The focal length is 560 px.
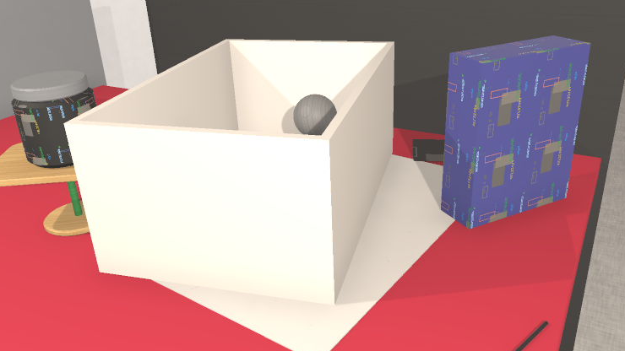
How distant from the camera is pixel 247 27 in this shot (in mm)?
1266

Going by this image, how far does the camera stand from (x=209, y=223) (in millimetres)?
537

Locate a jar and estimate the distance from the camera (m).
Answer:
[49,114], 0.613 m

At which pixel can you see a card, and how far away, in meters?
[428, 149], 0.865 meters

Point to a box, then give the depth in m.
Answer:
[511,126], 0.618 m

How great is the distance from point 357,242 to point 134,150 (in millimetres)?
261

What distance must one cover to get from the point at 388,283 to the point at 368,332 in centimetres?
7.4

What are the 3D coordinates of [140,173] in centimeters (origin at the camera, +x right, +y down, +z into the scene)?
(-16.3, -0.2, 53.4)

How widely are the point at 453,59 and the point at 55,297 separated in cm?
48.4

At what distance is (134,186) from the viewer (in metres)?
0.543

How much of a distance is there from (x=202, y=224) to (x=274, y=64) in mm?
379

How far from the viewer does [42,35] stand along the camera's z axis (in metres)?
1.141

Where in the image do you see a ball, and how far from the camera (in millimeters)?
[313, 114], 672 millimeters

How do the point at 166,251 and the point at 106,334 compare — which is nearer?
the point at 106,334

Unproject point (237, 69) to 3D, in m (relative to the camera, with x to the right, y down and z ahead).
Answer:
(-0.116, -0.165, 0.868)

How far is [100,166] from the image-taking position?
1.783 feet

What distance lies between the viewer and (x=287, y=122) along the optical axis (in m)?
0.884

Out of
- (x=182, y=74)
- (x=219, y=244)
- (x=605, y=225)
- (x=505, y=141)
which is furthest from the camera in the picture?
(x=605, y=225)

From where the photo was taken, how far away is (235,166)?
0.501m

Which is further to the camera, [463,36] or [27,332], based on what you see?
[463,36]

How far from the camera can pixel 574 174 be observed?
77.1cm
